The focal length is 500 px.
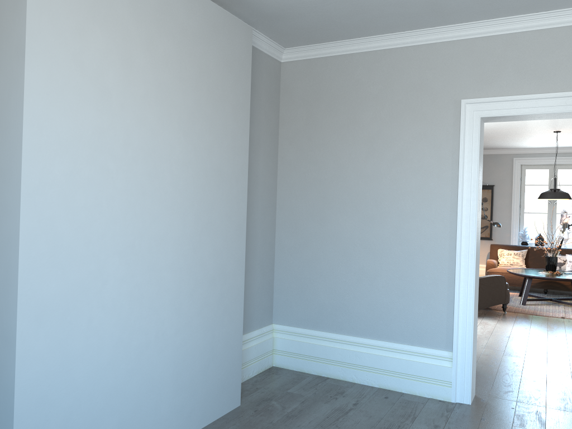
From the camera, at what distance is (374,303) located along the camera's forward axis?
3.92 meters

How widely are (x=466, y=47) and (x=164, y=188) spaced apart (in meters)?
2.44

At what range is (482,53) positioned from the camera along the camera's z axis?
357cm

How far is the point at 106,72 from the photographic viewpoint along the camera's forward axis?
2.31 metres

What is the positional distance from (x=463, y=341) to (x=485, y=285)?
11.3 ft

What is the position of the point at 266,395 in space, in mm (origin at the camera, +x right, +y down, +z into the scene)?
(-140, 1343, 3607)

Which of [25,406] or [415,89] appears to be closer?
[25,406]

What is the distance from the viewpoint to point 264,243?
4.19m

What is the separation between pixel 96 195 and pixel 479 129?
8.69ft

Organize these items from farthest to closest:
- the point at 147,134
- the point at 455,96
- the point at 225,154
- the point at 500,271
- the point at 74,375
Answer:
the point at 500,271
the point at 455,96
the point at 225,154
the point at 147,134
the point at 74,375

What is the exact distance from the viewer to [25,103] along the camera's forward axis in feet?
6.44

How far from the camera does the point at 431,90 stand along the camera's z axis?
3.74 m

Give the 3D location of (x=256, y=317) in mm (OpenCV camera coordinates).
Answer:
(-247, 880, 4102)

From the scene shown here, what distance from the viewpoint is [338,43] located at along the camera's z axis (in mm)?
4027

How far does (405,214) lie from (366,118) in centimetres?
83

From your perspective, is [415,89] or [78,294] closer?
[78,294]

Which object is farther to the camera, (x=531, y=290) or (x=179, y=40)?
(x=531, y=290)

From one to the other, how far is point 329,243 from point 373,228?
400 millimetres

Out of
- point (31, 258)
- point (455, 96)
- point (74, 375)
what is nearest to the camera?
point (31, 258)

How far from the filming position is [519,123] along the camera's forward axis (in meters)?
7.24

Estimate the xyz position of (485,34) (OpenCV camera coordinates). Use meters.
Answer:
(1.43, -1.27, 3.55)

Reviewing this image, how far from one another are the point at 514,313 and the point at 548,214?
363 centimetres

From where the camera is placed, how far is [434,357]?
367 cm
